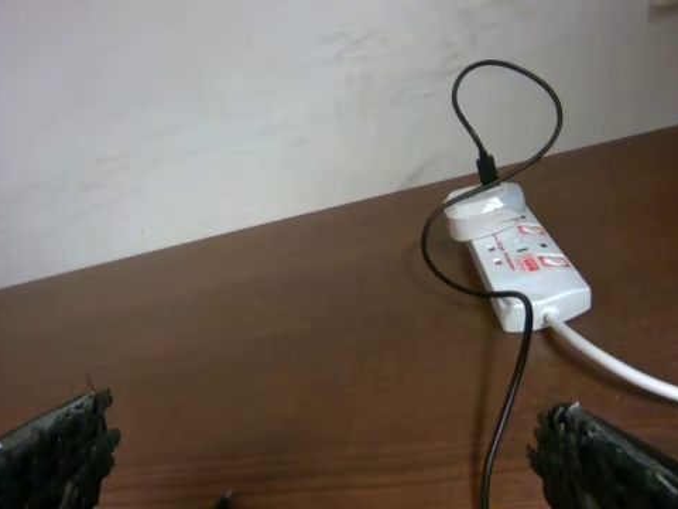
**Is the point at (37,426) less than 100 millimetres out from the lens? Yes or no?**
Yes

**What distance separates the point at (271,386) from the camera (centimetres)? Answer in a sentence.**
The camera sees the point at (271,386) at a depth of 36.3 centimetres.

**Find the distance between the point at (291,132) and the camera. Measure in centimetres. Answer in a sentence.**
The range from the camera to the point at (291,132) is 58.4 centimetres.

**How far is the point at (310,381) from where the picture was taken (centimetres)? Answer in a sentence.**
In this image, the depth of the point at (310,381) is roughly 35.6 centimetres.

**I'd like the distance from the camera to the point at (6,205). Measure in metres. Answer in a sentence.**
From the lens, the point at (6,205) is about 0.644 metres away.

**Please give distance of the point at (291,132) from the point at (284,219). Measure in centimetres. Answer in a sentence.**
The direct distance between the point at (291,132) and the point at (284,219) works out to 12.4 centimetres.

